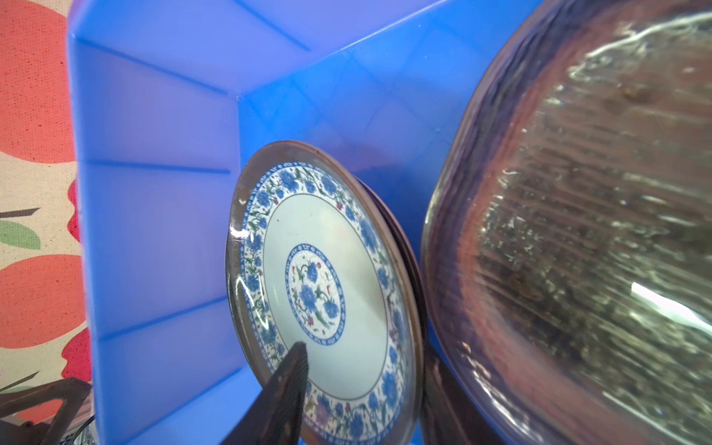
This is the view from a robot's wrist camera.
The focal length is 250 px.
Query: What's the range from the camera to the blue bin at pixel 154,193 in m? Roughly is fine.
Result: 0.17 m
Query: What's the range from the camera to the patterned plate at pixel 320,277 in m? Roughly is fine.
Result: 0.13 m
Query: What's the range from the camera to the spot at 251,66 in m? Roughly is fine.
Result: 0.17 m
Query: What's the range from the camera to the spot at 442,328 in m? Roughly is fine.
Result: 0.09 m
Query: What's the range from the camera to the spot at 92,147 in m? Roughly is fine.
Result: 0.14 m
